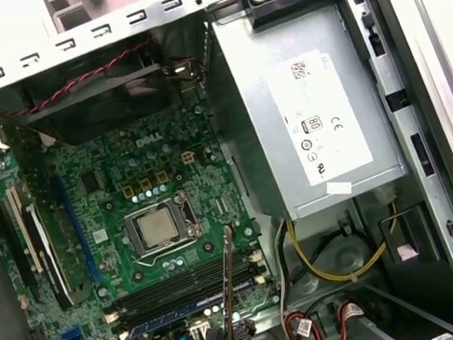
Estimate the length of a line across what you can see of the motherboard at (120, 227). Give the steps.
True size ≈ 24.3 cm
Edge pixels: (6, 270), (235, 186)
Size in the image = sqrt((235 - 6)^2 + (270 - 186)^2) = 244 px
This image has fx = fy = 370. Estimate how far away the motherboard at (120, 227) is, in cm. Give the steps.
Depth = focal length * true size / size in the image = 370 * 24.3 / 244 = 36.8 cm
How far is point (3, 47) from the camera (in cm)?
37.7
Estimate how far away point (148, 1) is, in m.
0.212
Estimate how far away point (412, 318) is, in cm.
28.0
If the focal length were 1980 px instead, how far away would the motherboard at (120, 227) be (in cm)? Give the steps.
Depth = focal length * true size / size in the image = 1980 * 24.3 / 244 = 197.2 cm
